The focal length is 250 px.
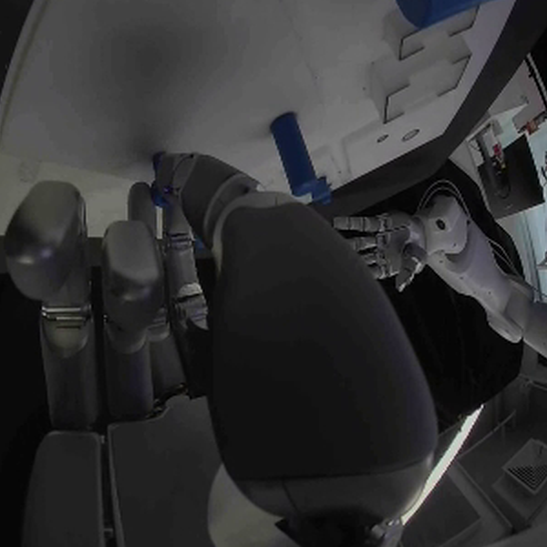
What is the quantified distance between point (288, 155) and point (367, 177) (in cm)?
30.2

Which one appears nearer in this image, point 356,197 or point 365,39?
point 365,39

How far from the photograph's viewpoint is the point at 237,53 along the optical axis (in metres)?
0.076

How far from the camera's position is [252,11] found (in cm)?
6.1

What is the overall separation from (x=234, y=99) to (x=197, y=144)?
0.103ft

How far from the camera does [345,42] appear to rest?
0.102m

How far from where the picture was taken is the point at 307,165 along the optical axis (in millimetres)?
126

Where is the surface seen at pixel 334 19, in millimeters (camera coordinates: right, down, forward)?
(32, -90, 86)

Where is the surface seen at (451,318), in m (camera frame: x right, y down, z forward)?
(1.012, 0.215, 1.214)

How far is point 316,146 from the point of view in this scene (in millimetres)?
205

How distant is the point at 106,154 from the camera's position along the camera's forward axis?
8.8cm

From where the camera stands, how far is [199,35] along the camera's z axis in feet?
0.202

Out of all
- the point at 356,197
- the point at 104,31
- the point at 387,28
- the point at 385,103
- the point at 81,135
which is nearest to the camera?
the point at 104,31

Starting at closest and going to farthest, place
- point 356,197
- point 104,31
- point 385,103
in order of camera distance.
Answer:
point 104,31, point 385,103, point 356,197

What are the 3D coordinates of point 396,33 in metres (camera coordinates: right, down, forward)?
(0.067, -0.094, 0.094)

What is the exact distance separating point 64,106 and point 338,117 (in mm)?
176

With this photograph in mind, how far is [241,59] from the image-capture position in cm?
7.9

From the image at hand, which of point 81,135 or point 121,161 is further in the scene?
point 121,161

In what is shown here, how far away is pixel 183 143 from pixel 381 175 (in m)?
0.394

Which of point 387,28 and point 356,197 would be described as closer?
point 387,28

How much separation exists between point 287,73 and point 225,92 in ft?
0.096

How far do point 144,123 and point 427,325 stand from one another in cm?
143.0

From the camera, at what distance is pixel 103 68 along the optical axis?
53mm
